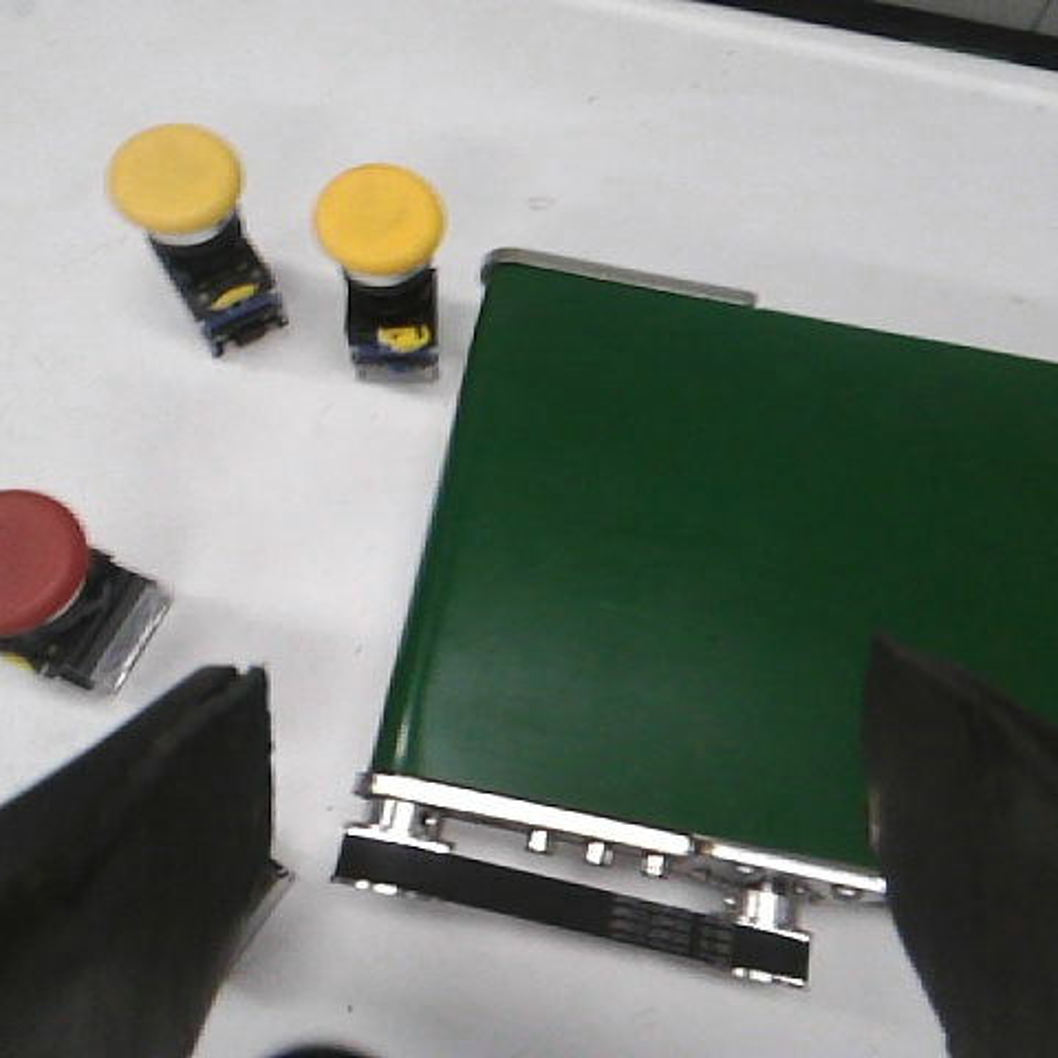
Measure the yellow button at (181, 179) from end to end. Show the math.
True size ≈ 3.6 cm
Edges: (109, 179), (241, 179)
Apparent size = 241 - 109 = 132 px
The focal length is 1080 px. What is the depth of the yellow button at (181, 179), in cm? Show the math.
Distance = focal length × true size / apparent size = 1080 × 3.6 / 132 = 29.5 cm
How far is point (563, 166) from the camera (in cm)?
41.5
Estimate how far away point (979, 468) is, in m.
0.301
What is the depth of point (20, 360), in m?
0.371
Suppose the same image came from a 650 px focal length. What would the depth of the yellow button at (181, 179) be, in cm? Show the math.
Distance = focal length × true size / apparent size = 650 × 3.6 / 132 = 17.7 cm
